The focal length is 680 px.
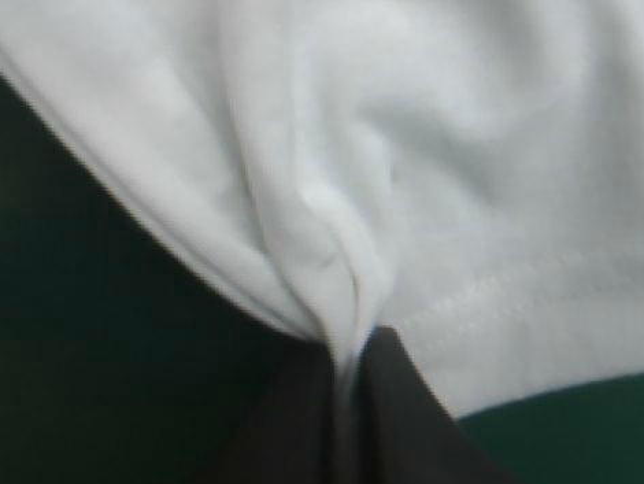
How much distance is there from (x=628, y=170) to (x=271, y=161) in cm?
6.4

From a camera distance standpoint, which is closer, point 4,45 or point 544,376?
point 4,45

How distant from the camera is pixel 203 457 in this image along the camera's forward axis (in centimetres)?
12.4

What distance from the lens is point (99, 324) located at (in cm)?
11.0

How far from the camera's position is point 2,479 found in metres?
0.117

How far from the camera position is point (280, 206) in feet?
0.352

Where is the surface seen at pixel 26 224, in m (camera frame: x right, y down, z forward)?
(-0.043, -0.003, 0.102)

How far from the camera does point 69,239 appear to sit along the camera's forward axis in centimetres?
10.4

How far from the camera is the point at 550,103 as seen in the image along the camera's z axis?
113 mm

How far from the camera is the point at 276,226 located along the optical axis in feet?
0.356

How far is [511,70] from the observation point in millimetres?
111

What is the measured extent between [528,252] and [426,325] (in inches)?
0.90

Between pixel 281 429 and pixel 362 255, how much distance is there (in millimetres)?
37

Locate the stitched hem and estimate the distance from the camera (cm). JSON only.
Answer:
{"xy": [555, 279], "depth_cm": 12.5}

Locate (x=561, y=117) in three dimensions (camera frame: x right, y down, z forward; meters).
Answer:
(0.041, -0.021, 0.115)

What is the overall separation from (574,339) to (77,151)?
0.304ft
